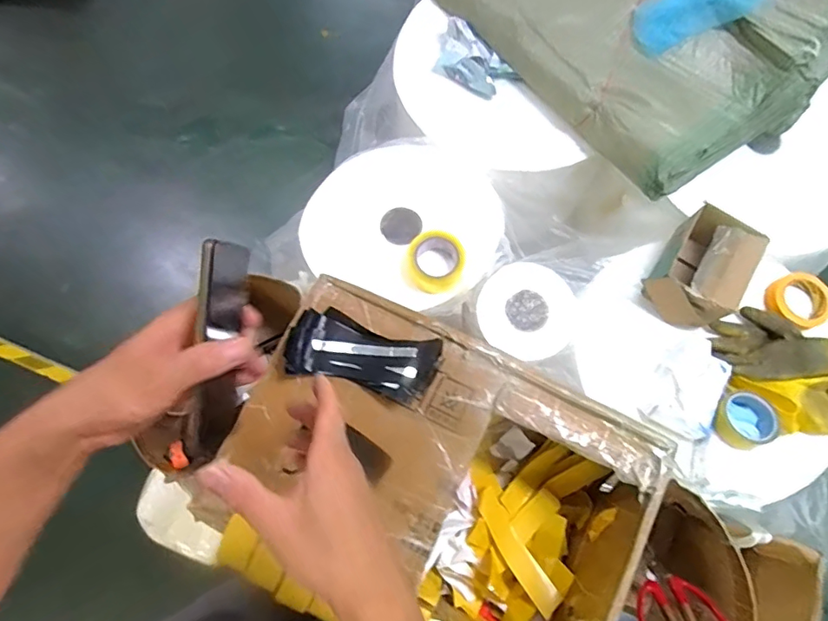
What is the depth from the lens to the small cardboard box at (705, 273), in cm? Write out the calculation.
Opposite edges: (735, 218), (671, 325)
Actual span parallel to the image plane: about 23.1 cm
Span in pixels = sqrt((735 - 671)^2 + (325 - 218)^2) = 125 px
Focal length: about 500 px
Depth = focal length * actual span / span in pixels = 500 * 23.1 / 125 = 92.4 cm
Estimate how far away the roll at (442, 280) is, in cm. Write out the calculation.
Opposite edges: (433, 230), (433, 294)
Actual span parallel to the image plane: about 12.3 cm
Span in pixels = 294 - 230 = 64 px
Depth = focal length * actual span / span in pixels = 500 * 12.3 / 64 = 96.1 cm
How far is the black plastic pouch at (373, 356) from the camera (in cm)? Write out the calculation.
Opposite edges: (288, 334), (437, 374)
Actual span parallel to the image plane: about 17.5 cm
Span in pixels = sqrt((437 - 288)^2 + (374 - 334)^2) = 154 px
Depth = focal length * actual span / span in pixels = 500 * 17.5 / 154 = 56.8 cm
